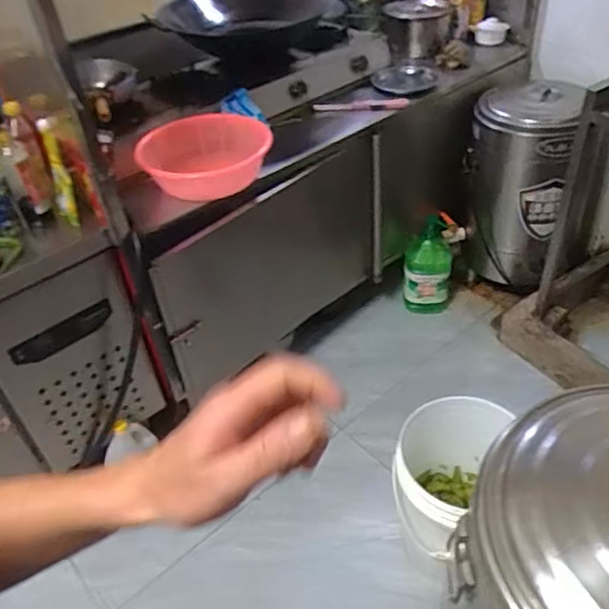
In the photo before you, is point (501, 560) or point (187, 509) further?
point (501, 560)

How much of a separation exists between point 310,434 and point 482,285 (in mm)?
1980

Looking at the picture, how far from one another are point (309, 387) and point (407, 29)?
214.1 centimetres

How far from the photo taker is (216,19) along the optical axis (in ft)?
6.744

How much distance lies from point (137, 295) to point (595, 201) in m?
1.537

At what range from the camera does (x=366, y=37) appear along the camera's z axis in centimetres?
208.7

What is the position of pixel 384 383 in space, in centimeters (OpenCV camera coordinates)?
(25.8, 25.5, 190.1)

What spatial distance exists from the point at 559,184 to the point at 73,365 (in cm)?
148.4

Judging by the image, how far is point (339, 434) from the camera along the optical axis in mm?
1808

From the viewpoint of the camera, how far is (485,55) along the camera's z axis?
2133 mm

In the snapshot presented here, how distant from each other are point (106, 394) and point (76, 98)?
783mm

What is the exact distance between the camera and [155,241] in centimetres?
152.6

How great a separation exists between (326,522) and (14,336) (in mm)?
915

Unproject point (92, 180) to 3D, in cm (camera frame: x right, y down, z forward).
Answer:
(-46.4, -27.2, 129.3)

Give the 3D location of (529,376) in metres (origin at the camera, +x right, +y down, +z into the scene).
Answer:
(0.732, 0.234, 1.920)

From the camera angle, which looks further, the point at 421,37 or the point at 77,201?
the point at 421,37

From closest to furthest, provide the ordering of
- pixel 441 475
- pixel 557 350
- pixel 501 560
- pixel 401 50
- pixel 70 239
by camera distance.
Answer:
pixel 501 560 < pixel 70 239 < pixel 441 475 < pixel 557 350 < pixel 401 50

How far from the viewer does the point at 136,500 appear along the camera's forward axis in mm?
359

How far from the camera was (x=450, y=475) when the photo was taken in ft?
5.113

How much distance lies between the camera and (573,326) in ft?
6.865

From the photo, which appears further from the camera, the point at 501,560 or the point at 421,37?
the point at 421,37

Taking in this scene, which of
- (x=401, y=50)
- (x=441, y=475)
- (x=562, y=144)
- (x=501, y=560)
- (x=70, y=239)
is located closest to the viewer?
(x=501, y=560)

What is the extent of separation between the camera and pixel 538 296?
2.012 metres
